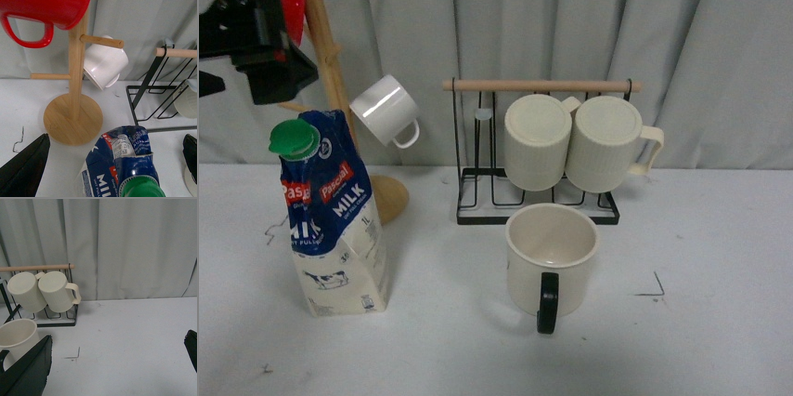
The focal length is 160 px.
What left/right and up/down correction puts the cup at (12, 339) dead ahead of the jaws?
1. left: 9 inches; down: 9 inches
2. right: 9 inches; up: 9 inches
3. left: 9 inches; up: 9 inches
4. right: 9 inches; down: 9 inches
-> 1
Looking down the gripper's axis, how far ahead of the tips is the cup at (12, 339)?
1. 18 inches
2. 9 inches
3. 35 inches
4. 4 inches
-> 2
